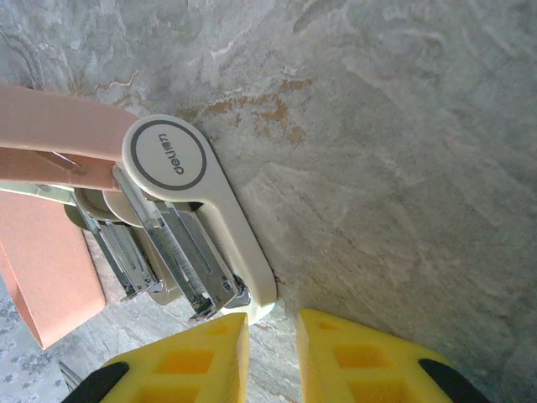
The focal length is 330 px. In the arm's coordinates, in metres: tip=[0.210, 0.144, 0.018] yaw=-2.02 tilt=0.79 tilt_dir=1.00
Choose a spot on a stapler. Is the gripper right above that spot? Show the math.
Stapler: at (143, 182)
Spot straight below the gripper: (288, 314)
Offset right in the image ≈ -0.025 m
Offset up in the image ≈ 0.042 m
Image right, in the arm's axes = (cos(yaw), sin(yaw)) = (cos(-2.02), sin(-2.02)) = (-0.434, -0.901)
Image up, in the arm's axes = (-sin(yaw), cos(yaw)) = (0.901, -0.434)
Move = offset right * image right + offset up * image up = -0.025 * (-0.434, -0.901) + 0.042 * (0.901, -0.434) = (0.049, 0.004) m
New position = tip + move = (0.210, 0.144) + (0.049, 0.004) = (0.259, 0.148) m
Length of the move = sqrt(0.049^2 + 0.004^2) = 0.049 m
Lined up (within 0.02 m)? 0.049 >= 0.02, so no
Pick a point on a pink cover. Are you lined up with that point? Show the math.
Pink cover: at (47, 269)
Spot straight below the gripper: (288, 314)
Offset right in the image ≈ -0.178 m
Offset up in the image ≈ -0.045 m, ignoring height (the point only appears above the landing spot because of the viewpoint)
Image right, in the arm's axes = (cos(yaw), sin(yaw)) = (cos(-2.02), sin(-2.02)) = (-0.434, -0.901)
Image up, in the arm's axes = (-sin(yaw), cos(yaw)) = (0.901, -0.434)
Move = offset right * image right + offset up * image up = -0.178 * (-0.434, -0.901) + (-0.045) * (0.901, -0.434) = (0.037, 0.180) m
New position = tip + move = (0.210, 0.144) + (0.037, 0.180) = (0.247, 0.324) m
Length of the move = sqrt(0.037^2 + 0.180^2) = 0.184 m
Lined up (within 0.02 m)? 0.184 >= 0.02, so no
